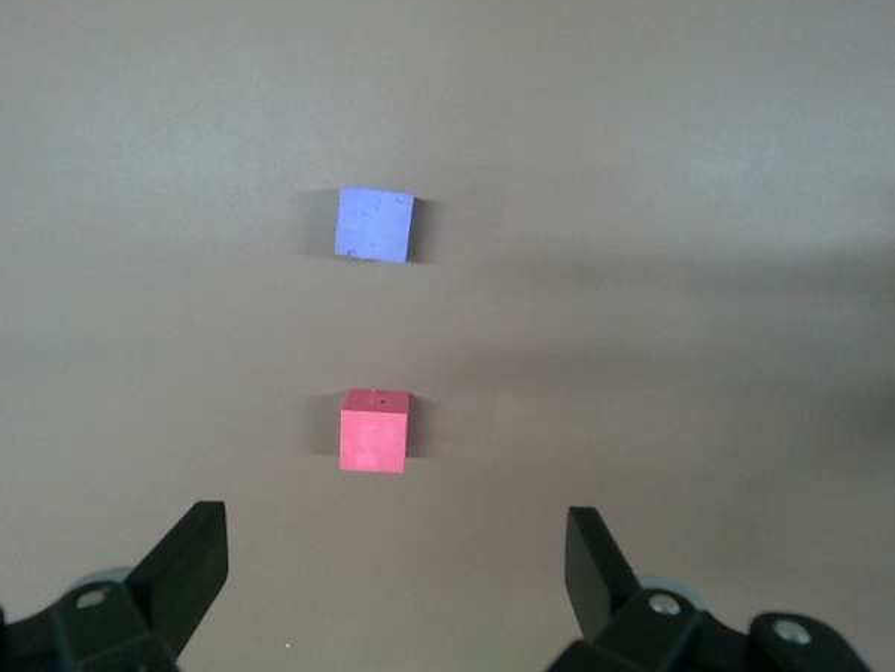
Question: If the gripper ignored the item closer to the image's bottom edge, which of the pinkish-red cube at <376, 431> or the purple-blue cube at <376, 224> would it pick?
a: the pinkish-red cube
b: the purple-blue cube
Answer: b

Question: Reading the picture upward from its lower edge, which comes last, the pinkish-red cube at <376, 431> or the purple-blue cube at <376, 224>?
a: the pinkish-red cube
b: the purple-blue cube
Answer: b

